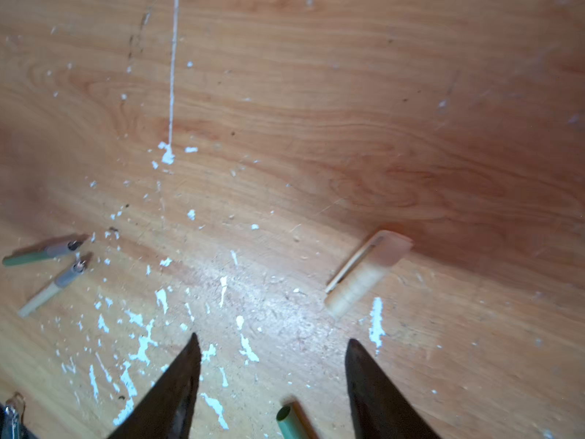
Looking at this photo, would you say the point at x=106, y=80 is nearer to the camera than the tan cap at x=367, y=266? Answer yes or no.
No
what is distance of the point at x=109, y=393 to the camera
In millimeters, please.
Roughly 225 mm.
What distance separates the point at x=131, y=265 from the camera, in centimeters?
It's 19.6 cm away.
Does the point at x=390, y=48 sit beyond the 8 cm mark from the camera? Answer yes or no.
Yes
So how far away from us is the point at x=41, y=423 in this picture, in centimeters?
The depth is 26.5 cm.
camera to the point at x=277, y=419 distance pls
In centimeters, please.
16.7 cm or so.
